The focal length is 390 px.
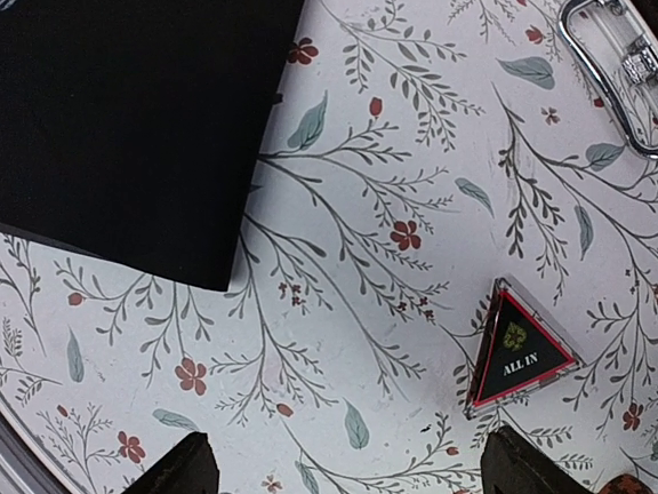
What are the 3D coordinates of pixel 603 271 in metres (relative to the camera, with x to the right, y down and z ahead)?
(0.144, 0.012, 0.169)

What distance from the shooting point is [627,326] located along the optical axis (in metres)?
0.168

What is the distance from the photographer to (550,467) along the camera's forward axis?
6.5 cm

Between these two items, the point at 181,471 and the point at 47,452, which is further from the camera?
the point at 47,452

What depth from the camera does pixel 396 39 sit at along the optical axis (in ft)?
0.577

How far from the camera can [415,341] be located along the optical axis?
0.565ft

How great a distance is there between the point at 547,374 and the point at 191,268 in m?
0.174

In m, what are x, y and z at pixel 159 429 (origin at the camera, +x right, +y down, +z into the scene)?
(-0.089, 0.094, 0.175)

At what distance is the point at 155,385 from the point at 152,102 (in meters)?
0.142

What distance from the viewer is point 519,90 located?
17.3 centimetres

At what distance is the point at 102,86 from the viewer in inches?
6.93

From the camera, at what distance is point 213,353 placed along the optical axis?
0.175 m

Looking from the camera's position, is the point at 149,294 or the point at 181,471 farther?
the point at 149,294

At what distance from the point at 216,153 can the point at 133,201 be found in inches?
1.90

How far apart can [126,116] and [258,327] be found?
0.126 metres

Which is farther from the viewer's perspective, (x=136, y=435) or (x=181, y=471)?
(x=136, y=435)

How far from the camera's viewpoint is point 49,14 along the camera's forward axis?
181mm

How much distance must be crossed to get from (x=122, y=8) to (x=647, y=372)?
0.374m

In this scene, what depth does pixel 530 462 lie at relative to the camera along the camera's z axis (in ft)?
0.221

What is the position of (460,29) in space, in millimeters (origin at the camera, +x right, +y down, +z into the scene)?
(68, -115, 175)

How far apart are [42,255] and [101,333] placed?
0.058 m
